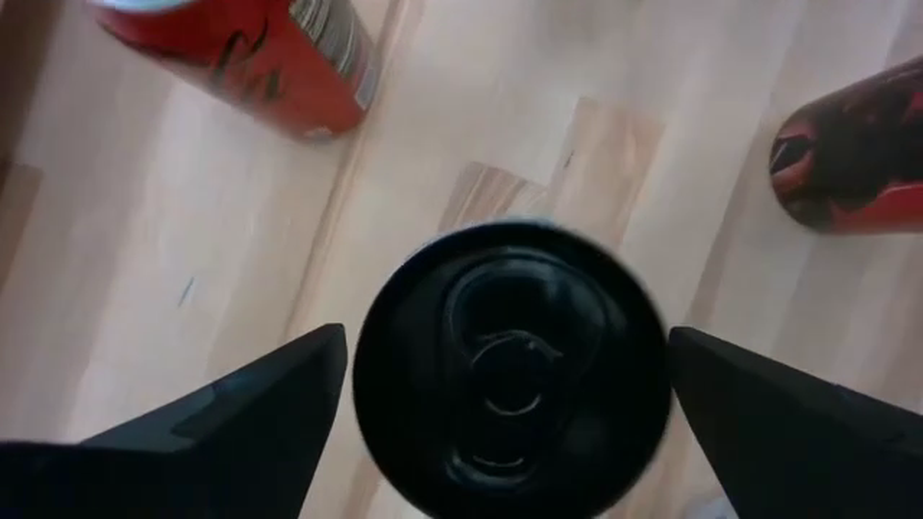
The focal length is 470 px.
fingertip distance (the black-topped can seen at (512, 366)): 1.2 cm
